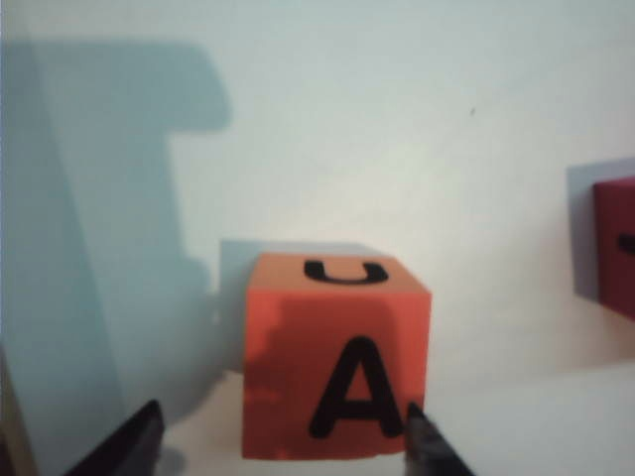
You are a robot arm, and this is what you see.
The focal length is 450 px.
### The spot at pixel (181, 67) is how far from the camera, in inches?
The spot at pixel (181, 67) has a depth from the camera of 6.4 in.

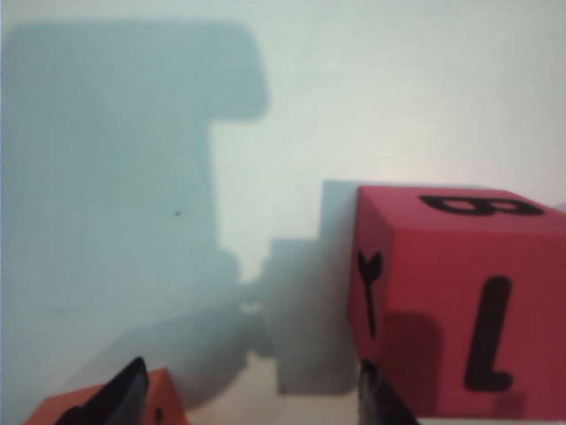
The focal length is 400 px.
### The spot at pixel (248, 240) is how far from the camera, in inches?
The spot at pixel (248, 240) has a depth from the camera of 5.9 in.

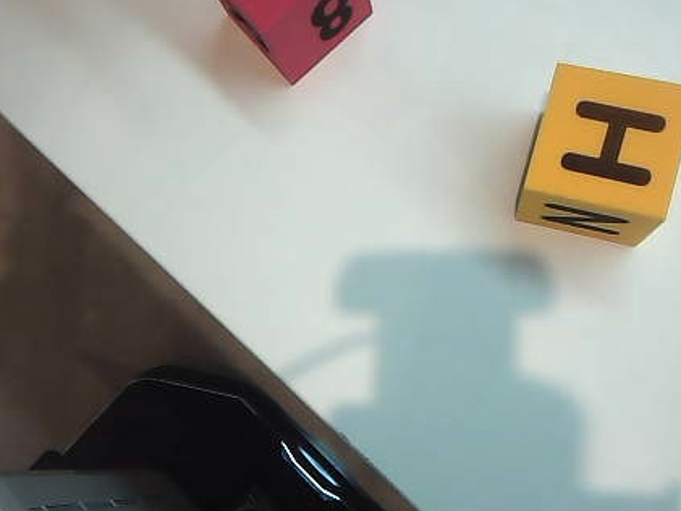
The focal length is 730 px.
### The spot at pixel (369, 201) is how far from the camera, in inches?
The spot at pixel (369, 201) has a depth from the camera of 12.8 in.

